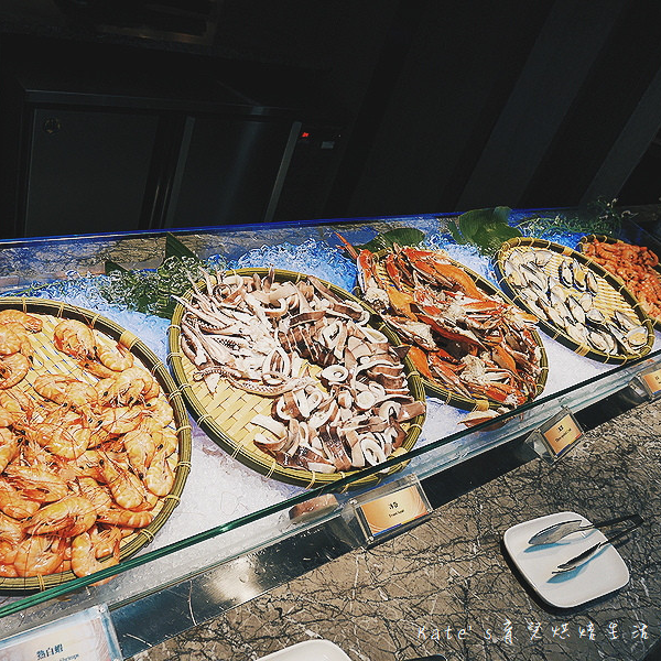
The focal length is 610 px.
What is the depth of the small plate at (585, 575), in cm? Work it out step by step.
Edges: (539, 517), (595, 600)
Actual size: about 14.8 cm
Apparent size = sqrt((595 - 539)^2 + (600 - 517)^2) = 100 px
Depth = focal length * actual size / apparent size = 610 * 14.8 / 100 = 90.3 cm
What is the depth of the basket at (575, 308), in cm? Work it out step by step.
Edges: (499, 248), (649, 353)
Actual size: about 40.3 cm
Apparent size = sqrt((649 - 499)^2 + (353 - 248)^2) = 183 px
Depth = focal length * actual size / apparent size = 610 * 40.3 / 183 = 134.3 cm
